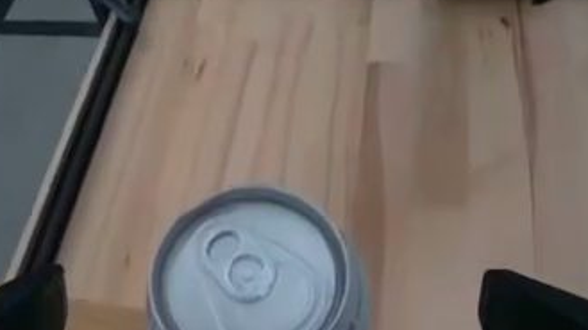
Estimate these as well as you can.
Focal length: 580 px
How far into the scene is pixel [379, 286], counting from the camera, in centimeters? Approximately 45.1 cm.
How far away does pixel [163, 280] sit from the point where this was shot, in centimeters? Roughly 15.4 cm from the viewpoint.
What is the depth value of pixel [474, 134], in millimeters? Roughly 522 mm from the viewpoint.
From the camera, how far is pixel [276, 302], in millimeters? Its depth is about 148 mm.
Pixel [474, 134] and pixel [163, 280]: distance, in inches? My estimate is 16.5 in.
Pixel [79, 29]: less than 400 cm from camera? Yes
